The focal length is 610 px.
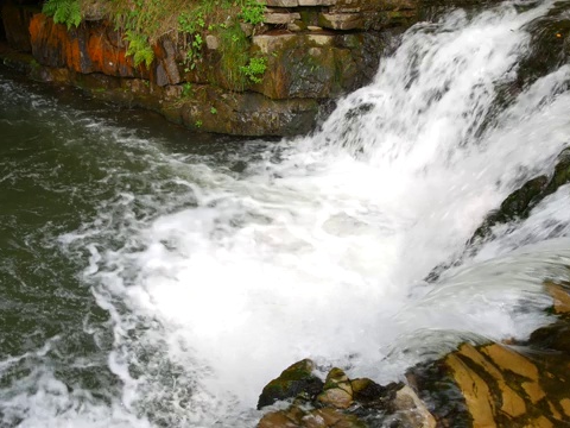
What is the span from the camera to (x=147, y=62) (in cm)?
874

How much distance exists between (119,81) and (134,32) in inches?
39.4

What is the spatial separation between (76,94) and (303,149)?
4061 millimetres

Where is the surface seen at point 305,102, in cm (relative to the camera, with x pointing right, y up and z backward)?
(29, 154, -847)

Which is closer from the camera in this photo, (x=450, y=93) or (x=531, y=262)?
(x=531, y=262)

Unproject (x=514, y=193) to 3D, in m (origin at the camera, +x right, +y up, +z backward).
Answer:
(2.01, 0.18, -5.41)

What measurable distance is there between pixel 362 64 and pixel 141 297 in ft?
15.3

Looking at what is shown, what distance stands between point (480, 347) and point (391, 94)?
536cm

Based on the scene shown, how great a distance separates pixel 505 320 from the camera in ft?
12.3

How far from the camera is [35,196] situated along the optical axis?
23.2 ft

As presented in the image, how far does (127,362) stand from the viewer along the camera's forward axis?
194 inches

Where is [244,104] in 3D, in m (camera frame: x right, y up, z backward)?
(-0.58, 1.55, -8.59)

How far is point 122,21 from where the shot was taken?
8952mm

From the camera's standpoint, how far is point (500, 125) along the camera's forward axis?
6791 mm

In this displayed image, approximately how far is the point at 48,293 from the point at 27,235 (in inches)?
41.5

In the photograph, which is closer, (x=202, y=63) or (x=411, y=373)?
(x=411, y=373)

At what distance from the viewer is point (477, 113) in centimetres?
713

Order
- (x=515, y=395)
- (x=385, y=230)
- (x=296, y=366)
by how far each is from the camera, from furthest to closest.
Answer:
(x=385, y=230) > (x=296, y=366) > (x=515, y=395)

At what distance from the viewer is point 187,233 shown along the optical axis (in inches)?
257

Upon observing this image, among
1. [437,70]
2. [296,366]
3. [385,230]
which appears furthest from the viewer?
[437,70]

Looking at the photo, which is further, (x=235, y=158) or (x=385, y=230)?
(x=235, y=158)

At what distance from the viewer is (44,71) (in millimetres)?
10260

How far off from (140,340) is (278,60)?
4.61m
